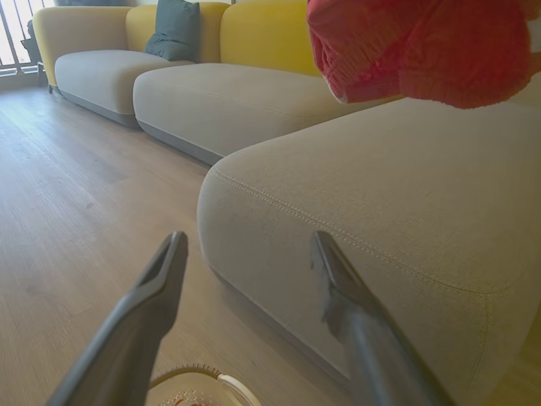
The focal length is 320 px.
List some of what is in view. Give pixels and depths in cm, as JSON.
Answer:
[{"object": "jersey", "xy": [414, 39], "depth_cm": 18.5}, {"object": "basket", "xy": [240, 393], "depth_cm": 41.5}, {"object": "seat", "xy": [395, 193], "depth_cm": 47.7}]

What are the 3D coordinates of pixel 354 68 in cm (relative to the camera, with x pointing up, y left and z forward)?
(8.5, -5.3, 20.3)

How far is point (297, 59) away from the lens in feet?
4.665

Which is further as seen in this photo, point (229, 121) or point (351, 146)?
point (229, 121)

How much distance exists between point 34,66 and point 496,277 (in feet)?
11.684

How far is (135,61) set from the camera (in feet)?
5.362

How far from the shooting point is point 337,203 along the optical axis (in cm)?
47.3

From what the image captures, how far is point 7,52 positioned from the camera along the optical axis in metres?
2.580

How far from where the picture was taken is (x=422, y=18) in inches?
6.94

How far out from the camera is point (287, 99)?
102.7 centimetres

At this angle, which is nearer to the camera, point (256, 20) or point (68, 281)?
point (68, 281)

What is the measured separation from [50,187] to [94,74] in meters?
0.849

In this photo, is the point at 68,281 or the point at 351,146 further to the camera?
the point at 68,281

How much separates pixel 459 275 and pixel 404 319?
8.2cm

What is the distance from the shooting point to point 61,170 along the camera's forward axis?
1.303m

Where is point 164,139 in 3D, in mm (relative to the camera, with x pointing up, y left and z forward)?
(299, 503, 1481)

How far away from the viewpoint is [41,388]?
549 millimetres

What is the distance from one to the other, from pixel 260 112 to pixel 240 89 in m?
0.176
